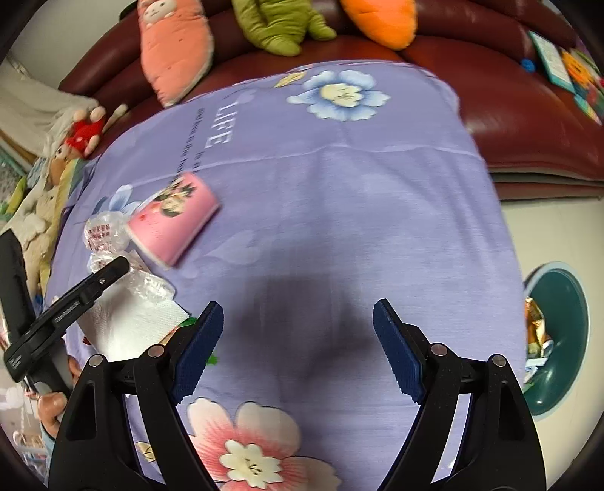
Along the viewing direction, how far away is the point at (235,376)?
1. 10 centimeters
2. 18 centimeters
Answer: 2. 18 centimeters
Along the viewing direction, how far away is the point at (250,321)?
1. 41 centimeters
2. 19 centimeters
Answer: 2. 19 centimeters
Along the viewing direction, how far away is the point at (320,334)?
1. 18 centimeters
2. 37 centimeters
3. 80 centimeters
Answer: 1. 18 centimeters
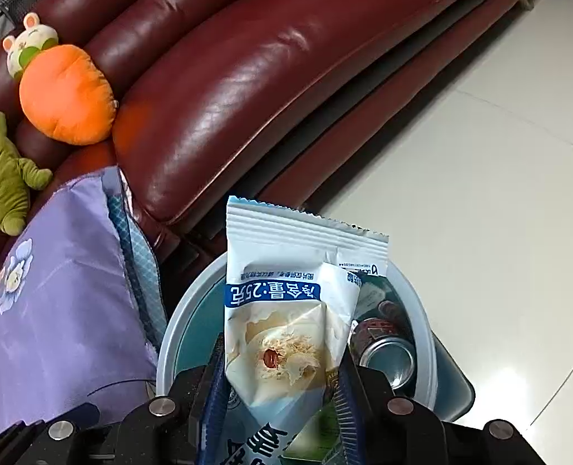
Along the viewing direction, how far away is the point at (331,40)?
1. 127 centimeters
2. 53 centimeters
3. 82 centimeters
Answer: 2. 53 centimeters
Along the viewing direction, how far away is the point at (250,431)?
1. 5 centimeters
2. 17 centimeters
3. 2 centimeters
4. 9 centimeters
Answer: 4. 9 centimeters
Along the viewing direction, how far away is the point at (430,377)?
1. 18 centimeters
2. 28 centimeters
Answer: 1. 18 centimeters
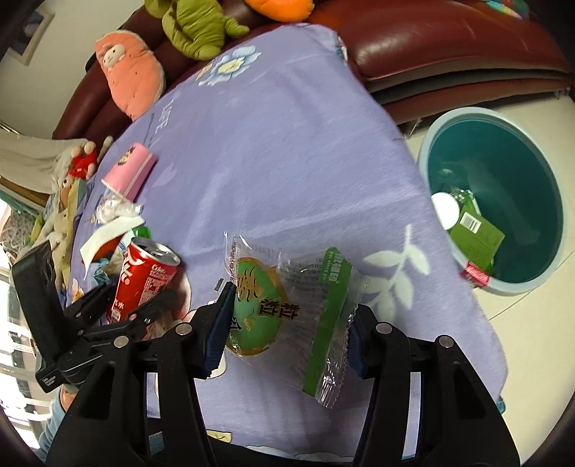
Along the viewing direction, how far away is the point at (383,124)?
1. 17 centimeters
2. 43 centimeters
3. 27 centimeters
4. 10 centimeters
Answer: 1. 17 centimeters
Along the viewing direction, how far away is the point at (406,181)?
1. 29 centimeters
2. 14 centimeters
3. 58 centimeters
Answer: 2. 14 centimeters
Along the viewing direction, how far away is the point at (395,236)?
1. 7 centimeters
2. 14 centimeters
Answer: 2. 14 centimeters
